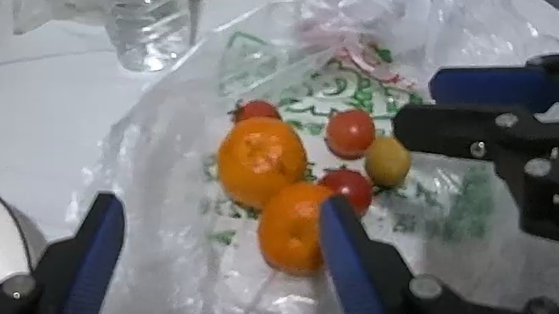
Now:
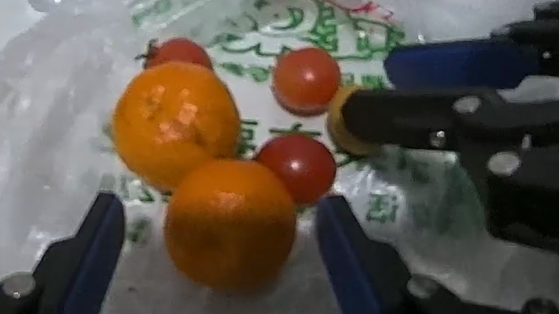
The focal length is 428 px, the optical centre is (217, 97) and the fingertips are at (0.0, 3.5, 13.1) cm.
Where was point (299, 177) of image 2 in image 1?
[348, 198]
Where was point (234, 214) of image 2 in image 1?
[310, 219]
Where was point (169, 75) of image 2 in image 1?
[259, 125]
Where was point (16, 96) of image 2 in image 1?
[149, 137]
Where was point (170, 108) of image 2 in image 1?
[264, 148]
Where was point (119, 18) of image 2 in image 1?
[213, 84]
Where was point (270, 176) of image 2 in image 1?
[332, 193]
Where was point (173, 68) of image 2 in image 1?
[259, 121]
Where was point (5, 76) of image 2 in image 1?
[143, 121]
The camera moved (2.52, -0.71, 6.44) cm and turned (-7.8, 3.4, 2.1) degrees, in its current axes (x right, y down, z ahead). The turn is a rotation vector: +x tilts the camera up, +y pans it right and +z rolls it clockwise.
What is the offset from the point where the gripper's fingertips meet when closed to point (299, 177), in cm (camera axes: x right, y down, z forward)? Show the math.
Match in image 1: (348, 198)
Lens distortion: too large to triangulate
Estimated depth ≈ 13.6 cm
Right of the camera = (x − centre x) × depth ÷ focal length = (299 − 217) × 13.6 ÷ 428 = 2.6 cm
Down from the camera = (y − centre y) × depth ÷ focal length = (177 − 97) × 13.6 ÷ 428 = 2.5 cm
From the fingertips = (right, down, depth) − fingertips = (2.6, 2.5, 13.6) − (0.0, 3.5, 13.1) = (2.6, -1.0, 0.5) cm
Between the fingers? maybe
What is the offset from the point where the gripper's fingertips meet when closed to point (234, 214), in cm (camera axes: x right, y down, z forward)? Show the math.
Match in image 1: (310, 219)
Lens distortion: too large to triangulate
Estimated depth ≈ 11.0 cm
Right of the camera = (x − centre x) × depth ÷ focal length = (234 − 217) × 11.0 ÷ 428 = 0.4 cm
Down from the camera = (y − centre y) × depth ÷ focal length = (214 − 97) × 11.0 ÷ 428 = 3.0 cm
From the fingertips = (right, down, depth) − fingertips = (0.4, 3.0, 11.0) − (0.0, 3.5, 13.1) = (0.4, -0.5, -2.1) cm
Between the fingers? yes
